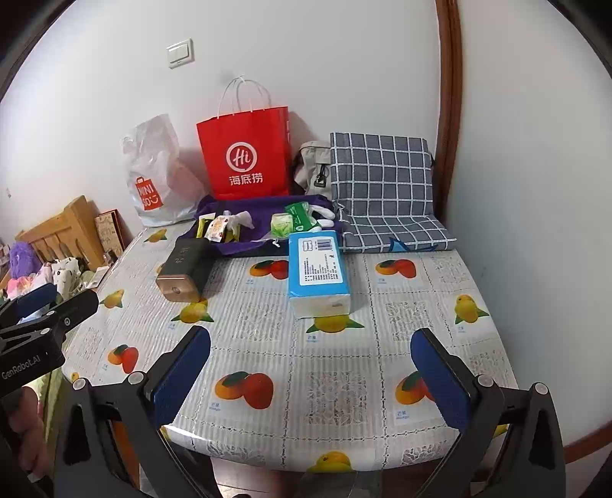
**What is the depth value of the point at (277, 78)?**
20.3 inches.

**does the point at (206, 125) exceed 30 inches in distance from the camera**
Nope.

**How far into the scene is the point at (257, 126), counting from the camera?**
20.0 inches.

**How far is the point at (266, 61) away from the point at (358, 74)?**
10.4 inches.

**how far away is the point at (262, 209) from the camera in this shot**
24.5 inches.

**Find the real distance, not the image one, between the point at (257, 126) and the point at (132, 269).**
19.0 inches.

**Guess how far the point at (266, 61) is from the lens.**
18.9 inches.

